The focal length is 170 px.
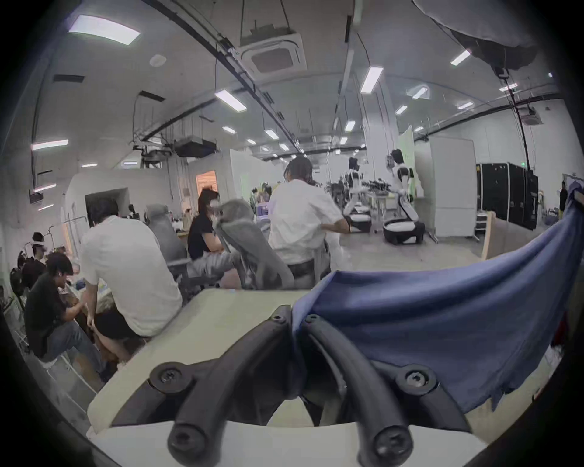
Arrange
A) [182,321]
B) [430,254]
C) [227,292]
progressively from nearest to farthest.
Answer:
[182,321] < [227,292] < [430,254]

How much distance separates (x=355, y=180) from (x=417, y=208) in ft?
4.753

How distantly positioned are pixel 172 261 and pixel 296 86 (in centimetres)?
670.8

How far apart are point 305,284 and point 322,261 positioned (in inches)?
8.32

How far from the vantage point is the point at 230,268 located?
137.3 centimetres

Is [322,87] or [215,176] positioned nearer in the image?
[322,87]

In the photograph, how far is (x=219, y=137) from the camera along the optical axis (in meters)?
6.304

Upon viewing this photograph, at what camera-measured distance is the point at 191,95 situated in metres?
3.658

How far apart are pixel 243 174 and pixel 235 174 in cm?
40.2

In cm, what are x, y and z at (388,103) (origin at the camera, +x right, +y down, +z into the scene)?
(315.7, -429.5, 404.3)

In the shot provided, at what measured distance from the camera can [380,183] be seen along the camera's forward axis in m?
2.336

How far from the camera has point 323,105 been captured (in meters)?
5.766

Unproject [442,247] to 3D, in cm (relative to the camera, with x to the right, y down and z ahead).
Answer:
(237.5, 20.5, 206.9)

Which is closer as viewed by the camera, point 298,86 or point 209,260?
point 209,260

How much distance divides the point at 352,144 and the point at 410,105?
3195 millimetres

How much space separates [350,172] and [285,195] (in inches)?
101.78

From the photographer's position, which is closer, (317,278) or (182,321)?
(182,321)

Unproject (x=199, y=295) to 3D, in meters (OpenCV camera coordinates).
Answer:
(-0.618, 0.413, 1.004)

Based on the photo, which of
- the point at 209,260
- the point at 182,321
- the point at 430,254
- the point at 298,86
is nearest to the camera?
the point at 182,321

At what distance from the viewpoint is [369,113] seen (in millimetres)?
4434

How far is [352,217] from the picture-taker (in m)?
3.392

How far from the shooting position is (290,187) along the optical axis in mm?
1145

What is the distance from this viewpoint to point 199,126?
216.32 inches
